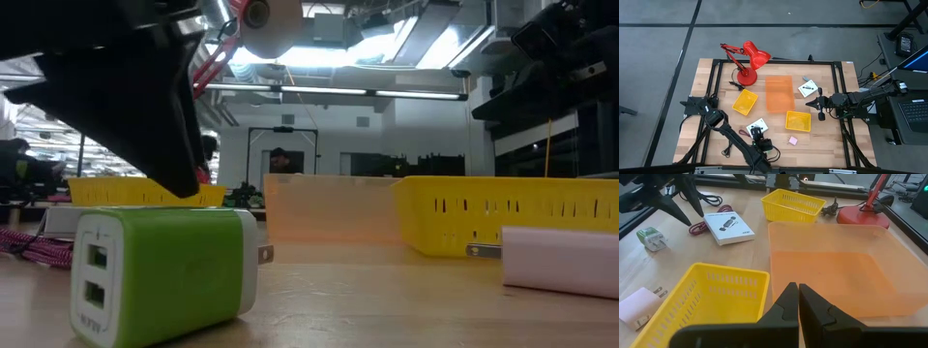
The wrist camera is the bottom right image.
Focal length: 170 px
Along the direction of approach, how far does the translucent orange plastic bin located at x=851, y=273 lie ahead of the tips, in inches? About 8.9 in, forward only.
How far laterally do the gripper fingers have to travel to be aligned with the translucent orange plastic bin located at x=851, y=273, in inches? For the translucent orange plastic bin located at x=851, y=273: 5.0 in to the right.
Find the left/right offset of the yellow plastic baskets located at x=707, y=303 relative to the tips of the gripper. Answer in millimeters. About 128 mm to the left.
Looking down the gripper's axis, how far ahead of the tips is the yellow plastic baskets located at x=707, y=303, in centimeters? 12.4 cm.
